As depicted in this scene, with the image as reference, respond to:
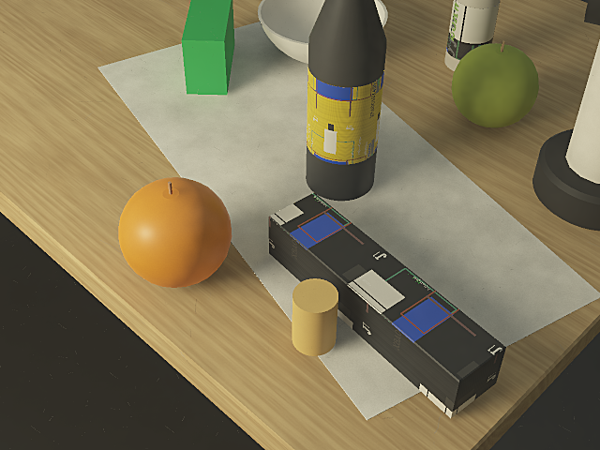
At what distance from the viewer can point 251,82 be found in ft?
2.766

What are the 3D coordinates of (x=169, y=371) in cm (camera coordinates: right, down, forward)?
(-22.2, 24.9, 142.6)

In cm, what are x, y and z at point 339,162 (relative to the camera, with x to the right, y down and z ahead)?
(3.3, -5.1, 68.5)

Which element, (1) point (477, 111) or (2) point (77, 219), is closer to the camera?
(2) point (77, 219)

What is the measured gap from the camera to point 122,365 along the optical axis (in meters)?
1.436

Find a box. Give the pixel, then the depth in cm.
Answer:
(388, 304), 57.4 cm

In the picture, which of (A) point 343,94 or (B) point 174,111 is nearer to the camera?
(A) point 343,94

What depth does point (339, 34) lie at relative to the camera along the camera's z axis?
2.011ft

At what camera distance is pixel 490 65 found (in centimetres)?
74.6

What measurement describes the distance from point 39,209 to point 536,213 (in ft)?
1.370

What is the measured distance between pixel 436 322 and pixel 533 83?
0.973ft

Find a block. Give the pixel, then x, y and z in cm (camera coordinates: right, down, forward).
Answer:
(208, 47), at (-8.6, -16.7, 79.0)

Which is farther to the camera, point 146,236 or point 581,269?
point 581,269

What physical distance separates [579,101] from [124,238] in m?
0.480

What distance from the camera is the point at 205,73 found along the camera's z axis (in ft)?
2.658

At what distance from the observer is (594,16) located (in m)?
0.594

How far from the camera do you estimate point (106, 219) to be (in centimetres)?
69.5

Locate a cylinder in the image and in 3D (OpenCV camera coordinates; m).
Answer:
[314,317], at (0.010, 0.062, 0.564)

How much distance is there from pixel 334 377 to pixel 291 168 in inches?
9.03

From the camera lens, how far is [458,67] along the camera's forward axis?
77.1cm
